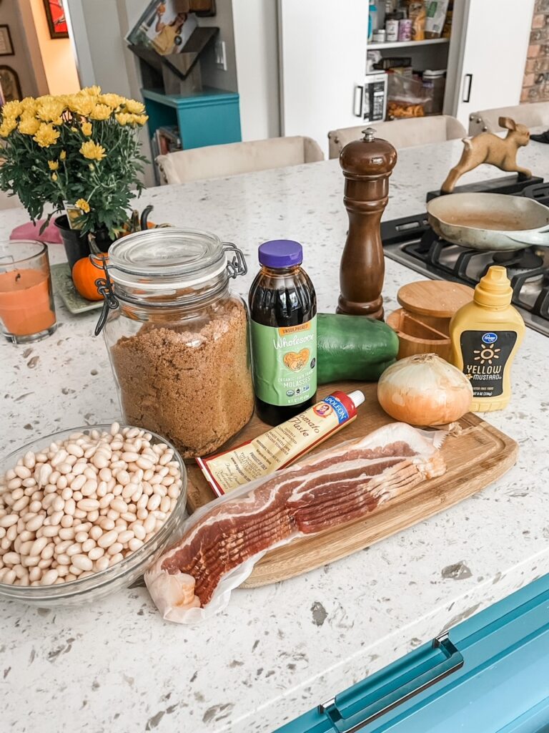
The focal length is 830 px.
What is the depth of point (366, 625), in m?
0.697
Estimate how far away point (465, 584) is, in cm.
72.3
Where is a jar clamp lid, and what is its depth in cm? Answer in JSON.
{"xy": [164, 264], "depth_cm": 76.1}
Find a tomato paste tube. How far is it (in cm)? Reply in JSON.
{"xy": [281, 444], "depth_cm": 81.8}
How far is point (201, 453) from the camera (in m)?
0.831
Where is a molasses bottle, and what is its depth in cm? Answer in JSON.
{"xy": [283, 333], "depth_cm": 80.8}
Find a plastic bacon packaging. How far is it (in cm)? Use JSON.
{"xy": [285, 515], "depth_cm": 74.8}
